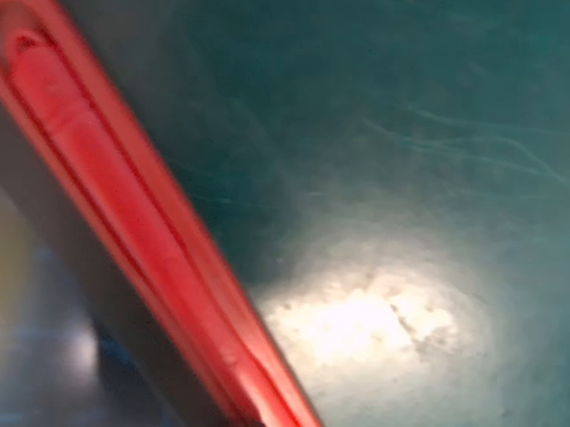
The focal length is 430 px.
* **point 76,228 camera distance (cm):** 7.5
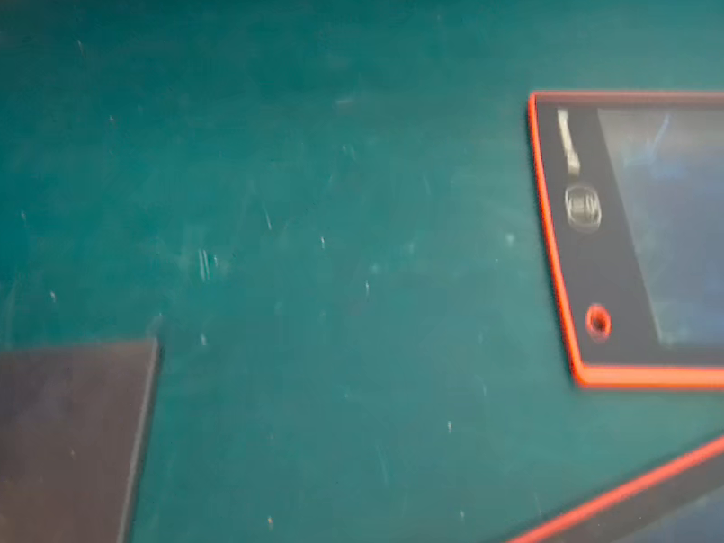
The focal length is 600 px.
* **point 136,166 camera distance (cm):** 25.9
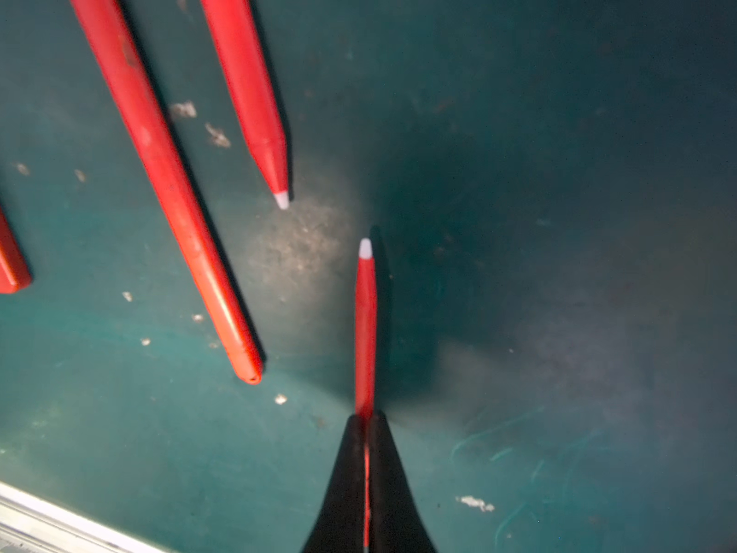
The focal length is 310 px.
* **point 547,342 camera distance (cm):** 8.6
